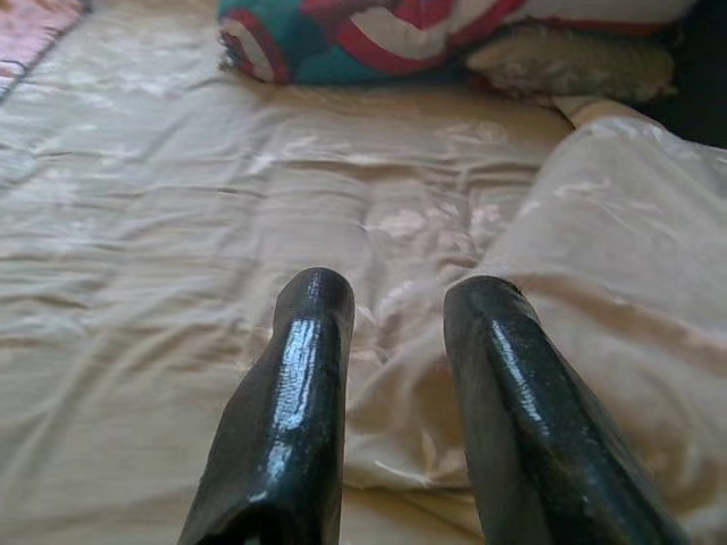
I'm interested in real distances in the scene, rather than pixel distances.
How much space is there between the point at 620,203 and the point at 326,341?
49.0 cm

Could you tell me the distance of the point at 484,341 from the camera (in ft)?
0.249

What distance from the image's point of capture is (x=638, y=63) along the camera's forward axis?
0.857m

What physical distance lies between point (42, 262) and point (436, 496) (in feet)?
1.367

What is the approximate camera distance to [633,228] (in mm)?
437

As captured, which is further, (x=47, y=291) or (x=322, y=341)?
(x=47, y=291)

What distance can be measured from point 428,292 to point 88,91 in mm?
644

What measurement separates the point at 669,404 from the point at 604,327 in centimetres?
6.2

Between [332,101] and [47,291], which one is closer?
[47,291]

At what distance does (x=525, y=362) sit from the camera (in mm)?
68

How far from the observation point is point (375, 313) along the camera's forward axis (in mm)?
446

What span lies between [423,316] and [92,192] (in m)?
0.412

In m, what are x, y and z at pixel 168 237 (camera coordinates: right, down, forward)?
(-0.213, -0.039, 0.496)

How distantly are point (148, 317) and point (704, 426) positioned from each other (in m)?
0.421

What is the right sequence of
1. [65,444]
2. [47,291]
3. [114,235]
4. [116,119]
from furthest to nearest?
[116,119] → [114,235] → [47,291] → [65,444]

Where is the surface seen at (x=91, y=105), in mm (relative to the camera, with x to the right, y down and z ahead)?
(-418, -258, 694)

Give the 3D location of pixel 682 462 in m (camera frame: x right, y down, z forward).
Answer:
(0.182, 0.108, 0.263)

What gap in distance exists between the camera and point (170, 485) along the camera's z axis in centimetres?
30.8

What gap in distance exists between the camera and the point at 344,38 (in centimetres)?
78.1

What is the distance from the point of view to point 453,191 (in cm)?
65.4

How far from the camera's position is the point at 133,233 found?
0.494m

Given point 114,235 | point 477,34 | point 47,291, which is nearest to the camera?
point 47,291

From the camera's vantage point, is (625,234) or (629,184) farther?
(629,184)
